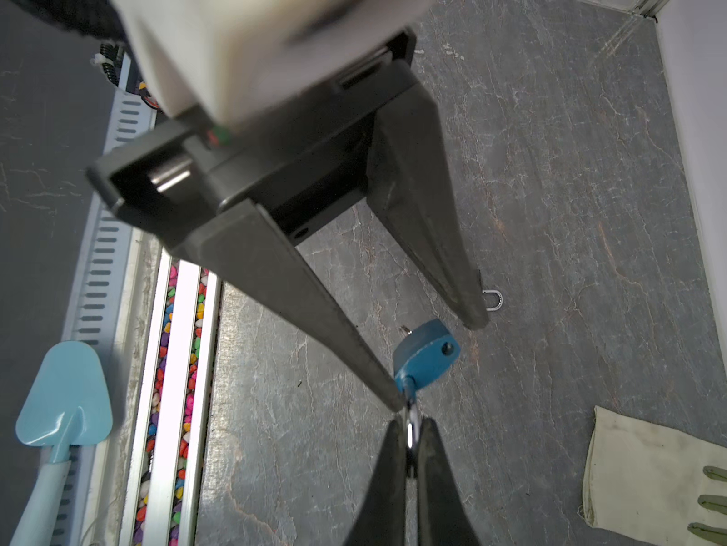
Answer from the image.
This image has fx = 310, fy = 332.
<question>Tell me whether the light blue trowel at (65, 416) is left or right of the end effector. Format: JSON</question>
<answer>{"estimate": "left"}</answer>
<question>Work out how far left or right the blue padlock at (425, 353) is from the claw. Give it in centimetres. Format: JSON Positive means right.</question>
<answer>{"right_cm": 0.7}</answer>
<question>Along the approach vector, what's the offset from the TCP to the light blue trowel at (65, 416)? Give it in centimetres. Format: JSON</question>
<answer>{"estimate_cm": 13.2}</answer>
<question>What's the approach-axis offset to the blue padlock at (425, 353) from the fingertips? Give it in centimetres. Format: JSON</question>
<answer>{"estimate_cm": 1.7}</answer>
